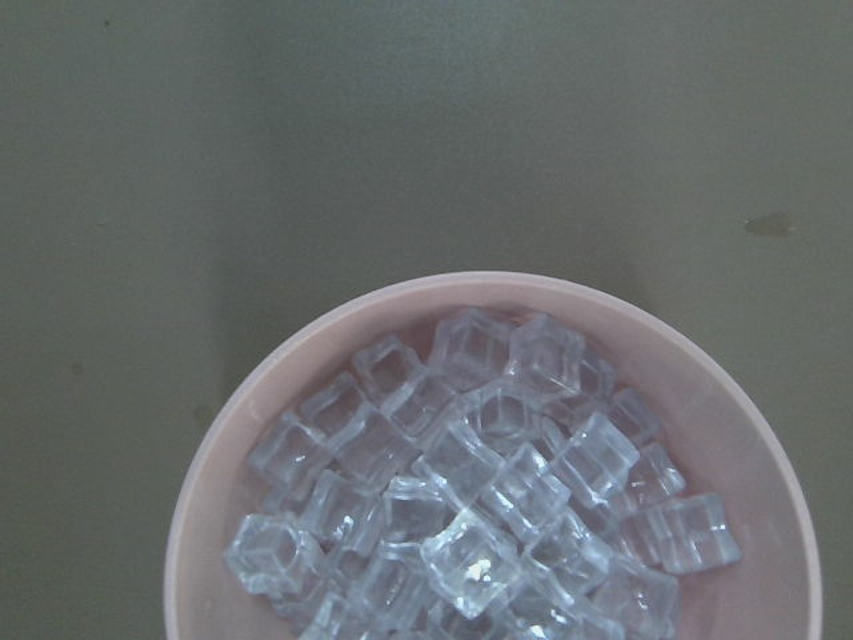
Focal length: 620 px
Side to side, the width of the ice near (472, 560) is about 31 millimeters.
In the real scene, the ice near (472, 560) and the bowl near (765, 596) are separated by 98 millimeters, point to point.
